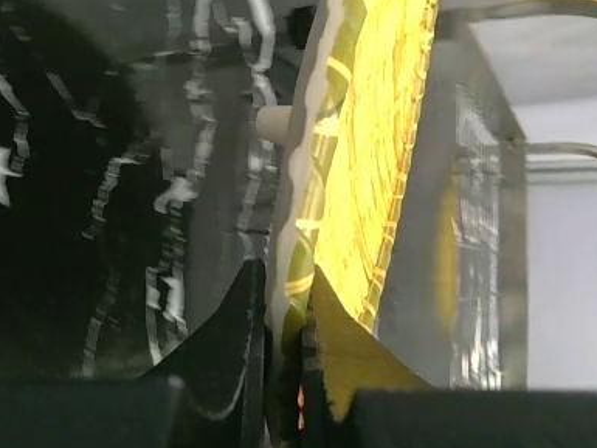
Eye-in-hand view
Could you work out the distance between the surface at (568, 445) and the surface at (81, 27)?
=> I get 7.1in.
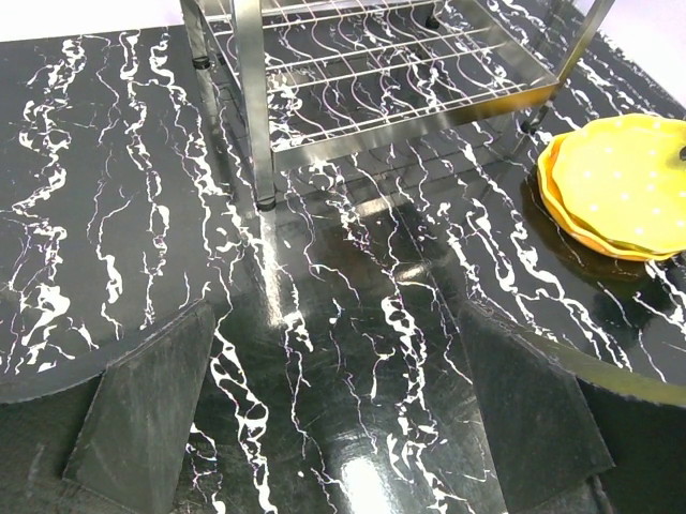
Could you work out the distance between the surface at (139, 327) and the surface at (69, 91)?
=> I get 13.5in.
